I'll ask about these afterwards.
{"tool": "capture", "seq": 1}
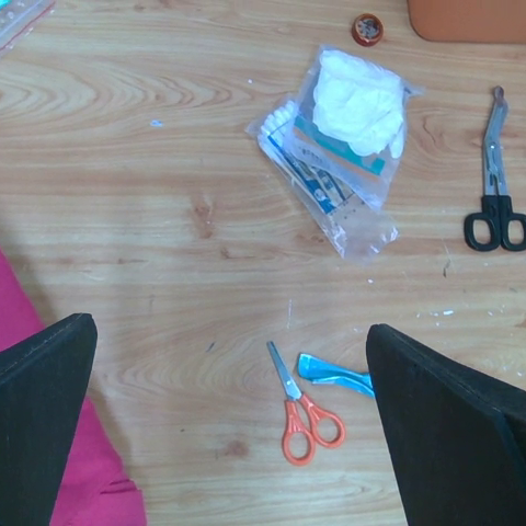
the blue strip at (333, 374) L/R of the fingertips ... Right
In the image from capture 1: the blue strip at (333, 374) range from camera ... 35 cm
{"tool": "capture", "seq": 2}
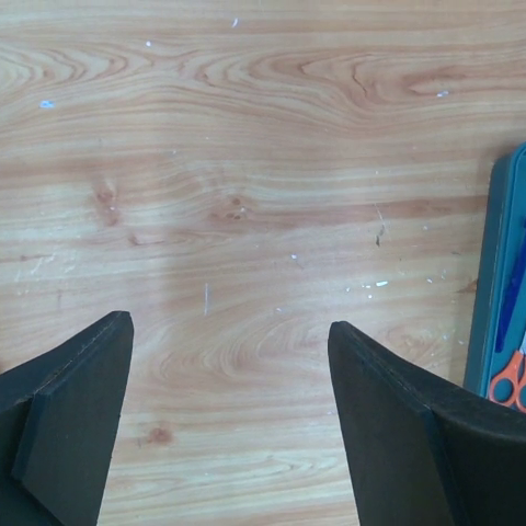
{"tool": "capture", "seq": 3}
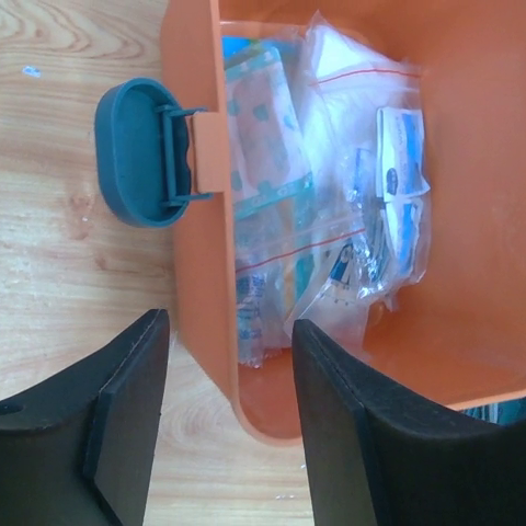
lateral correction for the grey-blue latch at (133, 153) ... Left
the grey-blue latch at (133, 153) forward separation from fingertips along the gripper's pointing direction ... 4 cm
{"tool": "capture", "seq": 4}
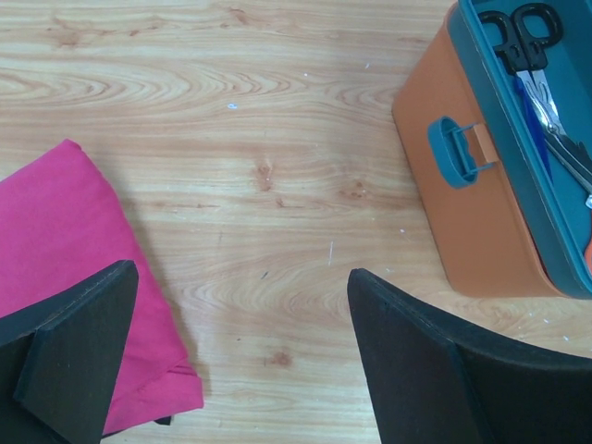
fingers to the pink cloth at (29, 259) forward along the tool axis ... 10 cm
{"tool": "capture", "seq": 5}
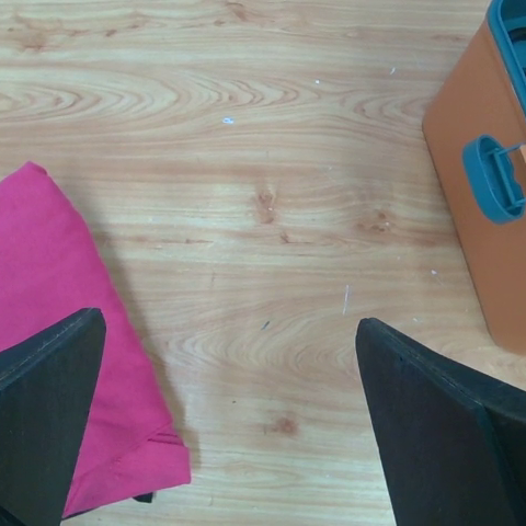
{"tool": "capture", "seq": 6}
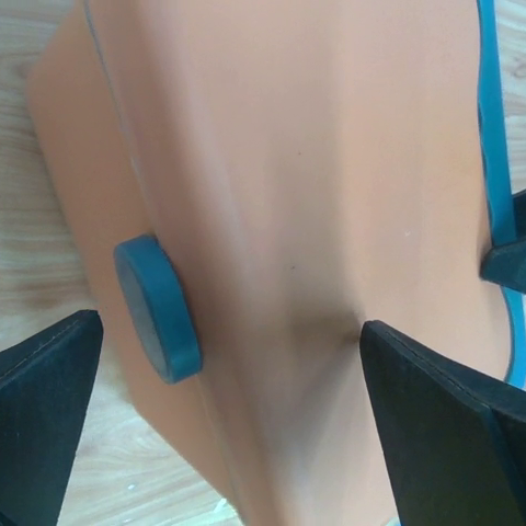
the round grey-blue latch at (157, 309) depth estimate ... 13 cm
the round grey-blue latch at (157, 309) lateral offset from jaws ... Left by 2 cm
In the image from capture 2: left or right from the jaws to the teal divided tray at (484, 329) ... Right
